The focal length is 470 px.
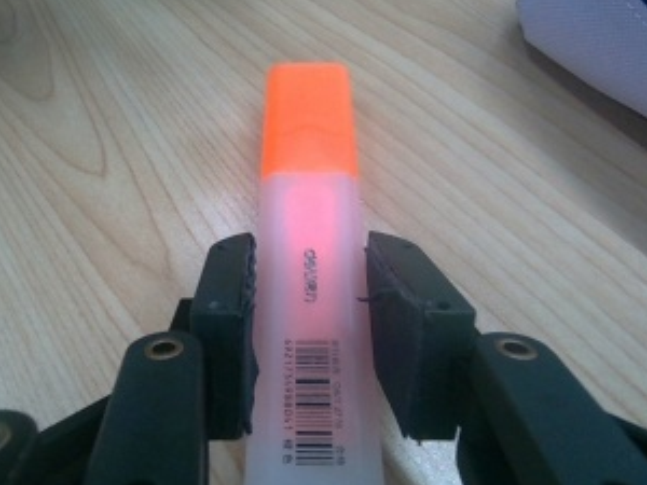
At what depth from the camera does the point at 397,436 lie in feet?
0.309

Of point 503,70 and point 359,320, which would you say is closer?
point 359,320

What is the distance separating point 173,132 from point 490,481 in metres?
0.119

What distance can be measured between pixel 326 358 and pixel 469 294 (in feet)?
0.169

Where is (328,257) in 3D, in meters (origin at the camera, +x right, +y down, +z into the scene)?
(0.001, 0.003, 0.091)

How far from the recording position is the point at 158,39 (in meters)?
0.160

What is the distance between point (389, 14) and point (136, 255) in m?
0.126

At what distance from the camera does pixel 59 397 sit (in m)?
0.097

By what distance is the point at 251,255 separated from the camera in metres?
0.090

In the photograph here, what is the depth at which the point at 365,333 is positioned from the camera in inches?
3.34

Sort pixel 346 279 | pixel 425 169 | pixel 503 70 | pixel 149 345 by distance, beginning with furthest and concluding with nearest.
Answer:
pixel 503 70, pixel 425 169, pixel 346 279, pixel 149 345

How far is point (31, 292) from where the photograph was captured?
0.357ft

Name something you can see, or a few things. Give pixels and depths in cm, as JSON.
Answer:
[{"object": "bright orange cap", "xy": [309, 121], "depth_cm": 11.3}]

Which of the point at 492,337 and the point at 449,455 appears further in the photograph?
the point at 449,455

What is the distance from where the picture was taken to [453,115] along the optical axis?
0.490 feet

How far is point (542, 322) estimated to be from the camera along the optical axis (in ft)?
0.381

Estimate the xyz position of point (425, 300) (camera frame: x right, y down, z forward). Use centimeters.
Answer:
(1.5, 0.9, 7.3)

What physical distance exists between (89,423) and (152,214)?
0.238 feet
